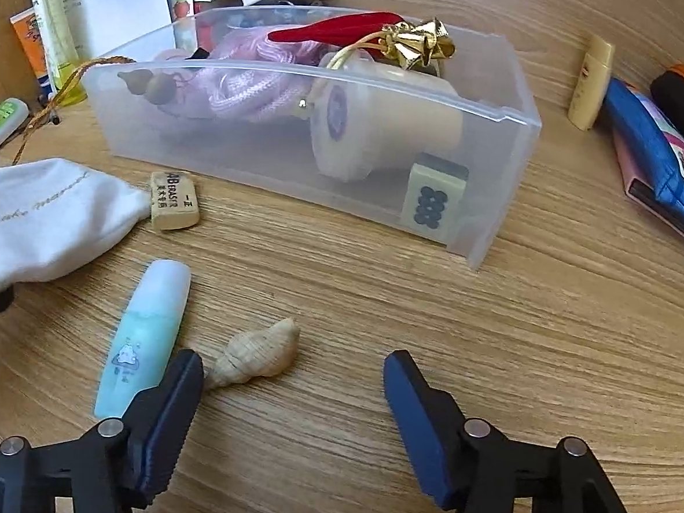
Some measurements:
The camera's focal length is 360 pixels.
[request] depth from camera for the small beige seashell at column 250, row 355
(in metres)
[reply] It's about 0.119 m away.
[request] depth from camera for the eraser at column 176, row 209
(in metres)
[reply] It's about 0.170 m away.
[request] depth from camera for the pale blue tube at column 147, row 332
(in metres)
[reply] It's about 0.123 m away.
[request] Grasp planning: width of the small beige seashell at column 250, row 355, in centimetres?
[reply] Probably around 1.6 cm.
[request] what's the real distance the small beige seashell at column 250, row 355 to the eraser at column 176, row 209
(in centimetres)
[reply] The distance is about 9.0 cm.
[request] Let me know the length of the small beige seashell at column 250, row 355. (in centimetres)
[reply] Best guess, 3.2 cm.
